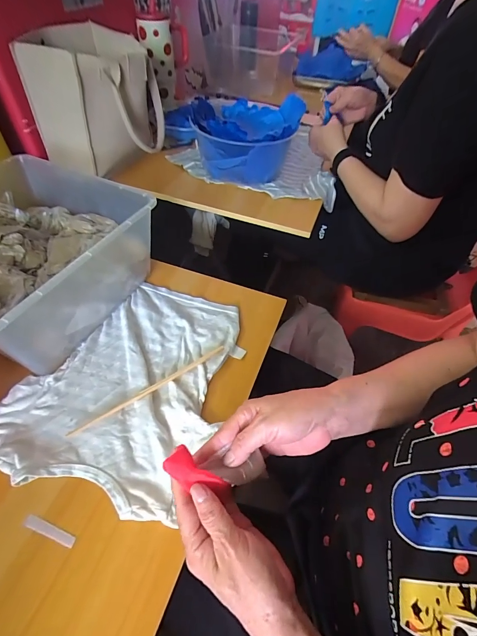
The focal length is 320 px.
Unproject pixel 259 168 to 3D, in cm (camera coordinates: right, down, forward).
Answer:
(4.5, -31.6, 67.9)

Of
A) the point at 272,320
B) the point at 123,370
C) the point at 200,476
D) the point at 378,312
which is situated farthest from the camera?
the point at 378,312

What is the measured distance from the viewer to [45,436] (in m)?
0.39

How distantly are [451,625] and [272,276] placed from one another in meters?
1.02

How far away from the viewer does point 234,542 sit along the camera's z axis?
0.859 feet

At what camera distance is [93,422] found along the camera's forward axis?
405 mm

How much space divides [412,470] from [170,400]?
0.29 meters

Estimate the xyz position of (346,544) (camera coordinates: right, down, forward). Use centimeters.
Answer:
(10.9, 22.8, 32.2)

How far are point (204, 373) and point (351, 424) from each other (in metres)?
0.21

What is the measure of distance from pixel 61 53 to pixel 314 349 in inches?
31.29

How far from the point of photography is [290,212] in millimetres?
682

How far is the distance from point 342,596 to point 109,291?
483 mm

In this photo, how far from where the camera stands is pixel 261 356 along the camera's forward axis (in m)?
0.48

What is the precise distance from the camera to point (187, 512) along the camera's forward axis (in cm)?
27.9

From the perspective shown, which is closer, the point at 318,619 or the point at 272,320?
the point at 318,619

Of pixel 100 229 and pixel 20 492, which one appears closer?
pixel 20 492

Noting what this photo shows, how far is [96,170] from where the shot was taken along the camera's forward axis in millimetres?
663

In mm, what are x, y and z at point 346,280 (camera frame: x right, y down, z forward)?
(262, -91, 775)

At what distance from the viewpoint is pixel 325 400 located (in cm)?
30.8

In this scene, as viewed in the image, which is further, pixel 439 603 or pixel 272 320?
pixel 272 320

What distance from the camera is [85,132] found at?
614 mm

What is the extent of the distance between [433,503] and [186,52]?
44.72 inches

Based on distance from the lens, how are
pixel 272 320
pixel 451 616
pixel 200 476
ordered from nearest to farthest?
pixel 451 616, pixel 200 476, pixel 272 320
